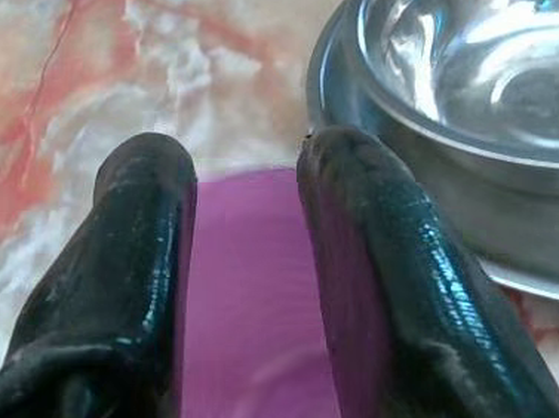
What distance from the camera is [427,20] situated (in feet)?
0.750

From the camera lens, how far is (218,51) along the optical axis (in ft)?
1.042

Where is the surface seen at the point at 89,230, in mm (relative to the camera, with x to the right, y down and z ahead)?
(-22, 2, 69)

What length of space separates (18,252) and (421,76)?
0.190 metres

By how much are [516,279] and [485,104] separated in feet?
0.288

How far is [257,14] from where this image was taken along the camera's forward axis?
1.082 feet

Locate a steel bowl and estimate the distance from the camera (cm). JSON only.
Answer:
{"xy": [537, 43], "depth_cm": 23.5}

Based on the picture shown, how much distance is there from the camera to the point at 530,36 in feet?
0.776

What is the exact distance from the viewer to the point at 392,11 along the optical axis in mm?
217

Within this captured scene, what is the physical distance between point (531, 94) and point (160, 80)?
18.0 cm

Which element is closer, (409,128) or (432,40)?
(409,128)

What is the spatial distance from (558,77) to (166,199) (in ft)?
0.649

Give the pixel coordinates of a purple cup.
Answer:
(248, 341)

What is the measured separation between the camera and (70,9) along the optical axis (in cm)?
39.9

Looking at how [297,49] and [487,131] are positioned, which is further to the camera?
[297,49]

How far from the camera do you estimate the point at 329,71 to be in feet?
0.741

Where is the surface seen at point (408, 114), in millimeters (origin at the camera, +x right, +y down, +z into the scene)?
(36, -27, 174)

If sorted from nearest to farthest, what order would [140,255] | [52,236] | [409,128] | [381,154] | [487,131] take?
[140,255]
[381,154]
[409,128]
[487,131]
[52,236]

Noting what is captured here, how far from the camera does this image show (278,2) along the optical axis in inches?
13.03
